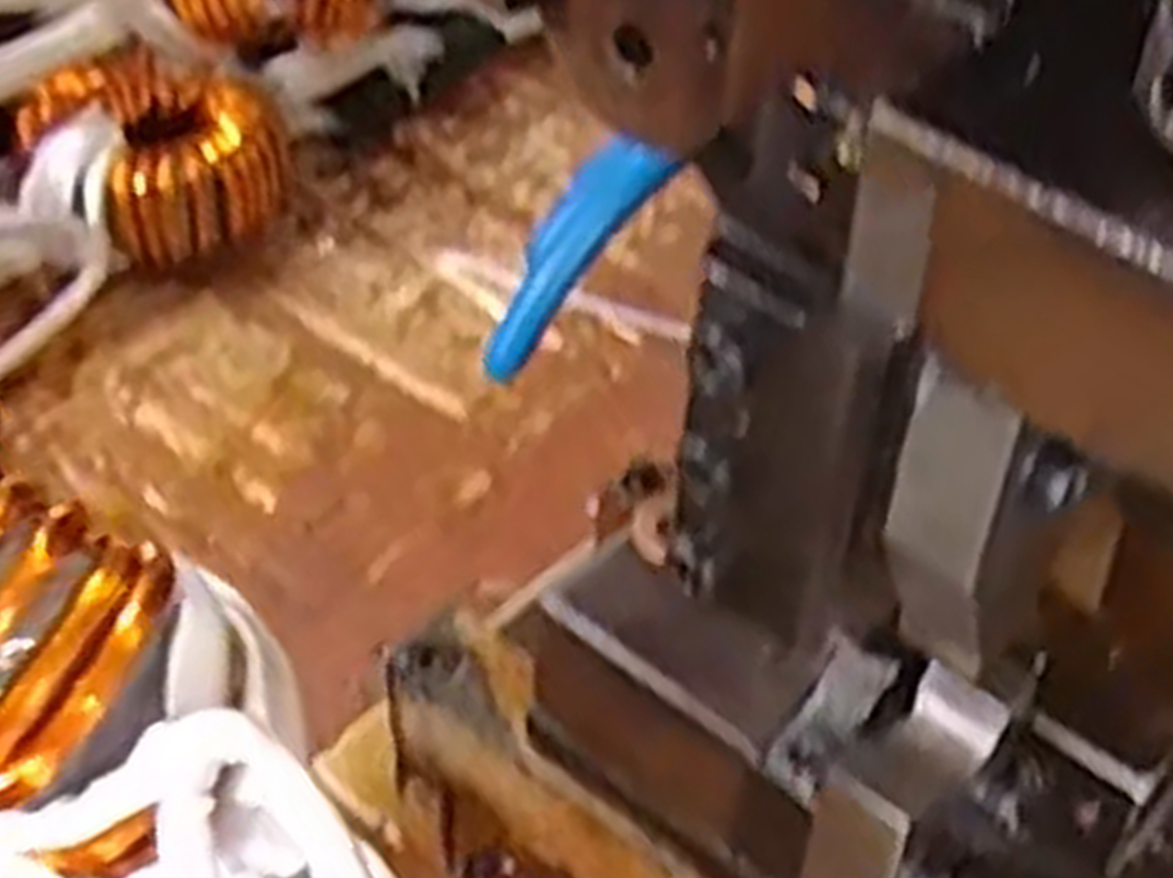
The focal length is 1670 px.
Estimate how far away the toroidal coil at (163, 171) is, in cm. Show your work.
Edge pixels: (87, 59), (256, 235)
Real size ≈ 7.9 cm
Size in the image = √((256 - 87)² + (235 - 59)²) = 244 px
Depth = focal length × real size / size in the image = 1670 × 7.9 / 244 = 54.1 cm
